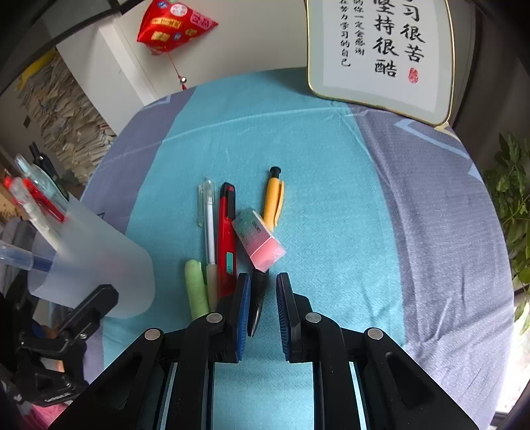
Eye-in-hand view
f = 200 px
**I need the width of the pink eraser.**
Looks like 2.0 centimeters.

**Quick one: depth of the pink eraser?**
Roughly 12.4 centimeters.

